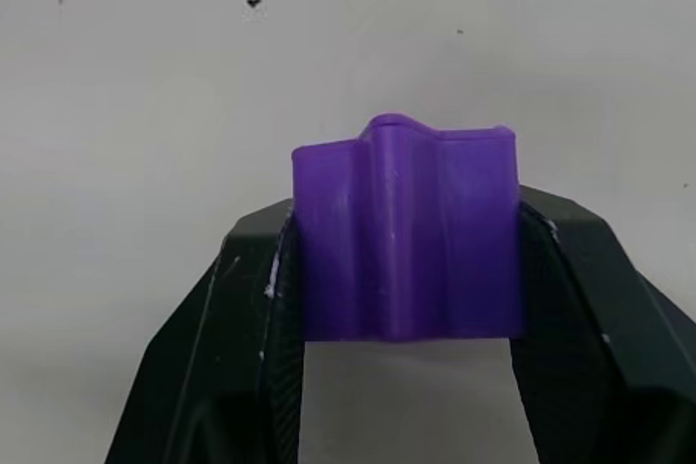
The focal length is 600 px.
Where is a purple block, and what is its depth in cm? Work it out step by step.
Pixel: (405, 233)
Edge pixels: (404, 115), (409, 340)
Apparent span = √((409 - 404)² + (340 - 115)²) = 225 px
True span ≈ 2.9 cm
Distance = focal length · true span / apparent span = 600 · 2.9 / 225 = 7.7 cm
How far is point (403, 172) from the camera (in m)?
0.077
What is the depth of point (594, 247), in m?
0.071
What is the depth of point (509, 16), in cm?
12.1
